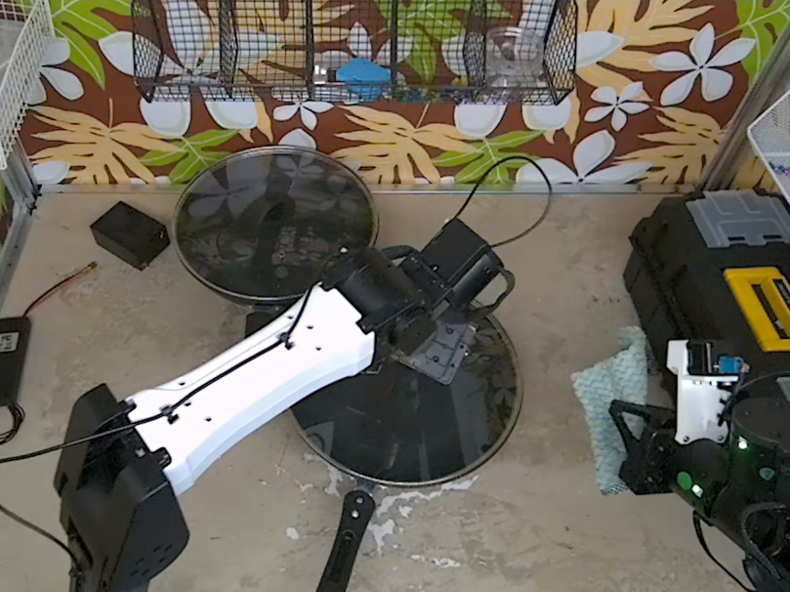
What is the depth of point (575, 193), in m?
1.255
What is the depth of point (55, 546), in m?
0.521
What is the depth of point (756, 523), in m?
0.527
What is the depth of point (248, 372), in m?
0.504
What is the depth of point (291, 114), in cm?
116.1
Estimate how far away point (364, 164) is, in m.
1.243
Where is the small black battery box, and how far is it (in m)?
(136, 238), 1.109 m
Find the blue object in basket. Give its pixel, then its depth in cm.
(363, 77), 96.0 cm
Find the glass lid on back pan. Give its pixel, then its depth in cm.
(256, 223), 95.4 cm
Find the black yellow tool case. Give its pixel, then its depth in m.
(735, 273), 0.903 m
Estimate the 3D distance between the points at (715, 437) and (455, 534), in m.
0.344
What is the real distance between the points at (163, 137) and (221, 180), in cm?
11.9
